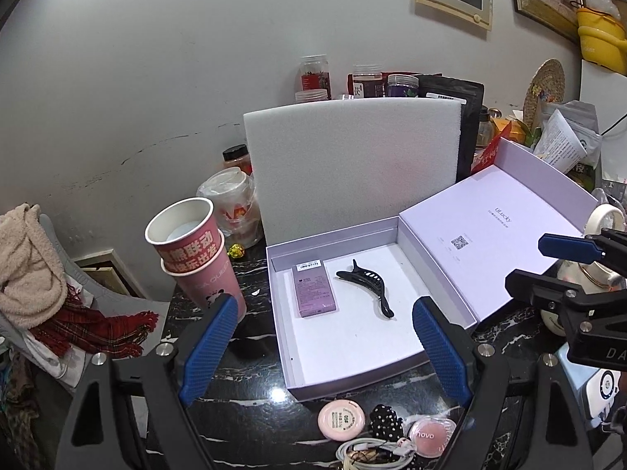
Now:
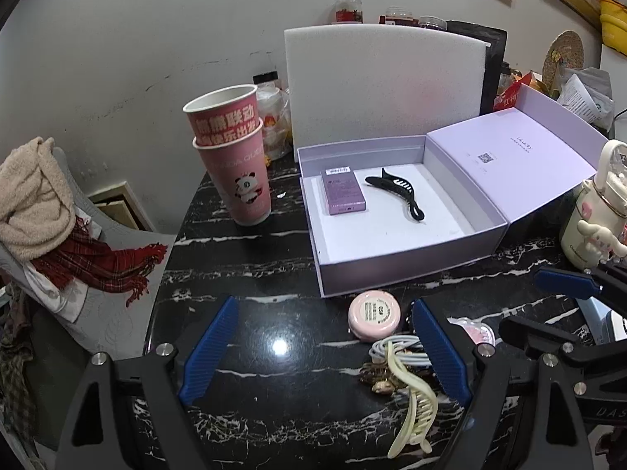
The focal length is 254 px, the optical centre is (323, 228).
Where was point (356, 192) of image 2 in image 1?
[326, 292]
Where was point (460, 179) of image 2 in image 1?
[432, 268]
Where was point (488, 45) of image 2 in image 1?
[464, 102]
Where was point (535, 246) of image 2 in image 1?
[512, 322]
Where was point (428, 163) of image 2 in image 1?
[402, 243]
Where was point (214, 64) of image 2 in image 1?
[185, 138]
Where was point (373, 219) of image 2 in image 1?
[344, 320]
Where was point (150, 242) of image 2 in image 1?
[141, 310]
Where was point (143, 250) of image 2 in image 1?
[135, 317]
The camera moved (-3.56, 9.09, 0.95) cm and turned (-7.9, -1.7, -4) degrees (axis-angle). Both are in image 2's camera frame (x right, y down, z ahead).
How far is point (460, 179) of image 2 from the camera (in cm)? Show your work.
In image 1: (432, 268)
Lens distortion: too large to triangulate
Depth by eye ≈ 31.5 cm
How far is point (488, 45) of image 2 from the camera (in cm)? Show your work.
In image 1: (464, 102)
Lens distortion: too large to triangulate
Depth by eye ≈ 28.5 cm
